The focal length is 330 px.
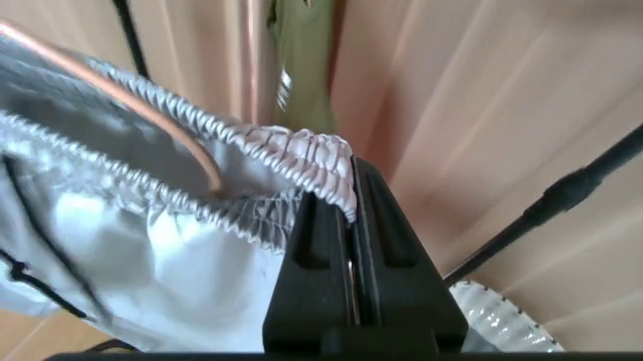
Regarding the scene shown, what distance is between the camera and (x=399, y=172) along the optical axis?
0.732m

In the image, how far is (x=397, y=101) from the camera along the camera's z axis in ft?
1.893

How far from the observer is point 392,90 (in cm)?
56.3

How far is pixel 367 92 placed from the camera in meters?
0.589

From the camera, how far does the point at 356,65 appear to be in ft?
1.804

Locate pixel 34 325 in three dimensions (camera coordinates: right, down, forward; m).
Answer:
(-0.791, 0.406, 0.903)

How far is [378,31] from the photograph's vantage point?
1.601 feet

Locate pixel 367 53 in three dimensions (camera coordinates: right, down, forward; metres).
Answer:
(0.079, -0.205, 0.524)

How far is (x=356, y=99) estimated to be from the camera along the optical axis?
2.017ft

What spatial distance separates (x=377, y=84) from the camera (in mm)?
566

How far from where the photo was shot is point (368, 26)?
1.595 ft
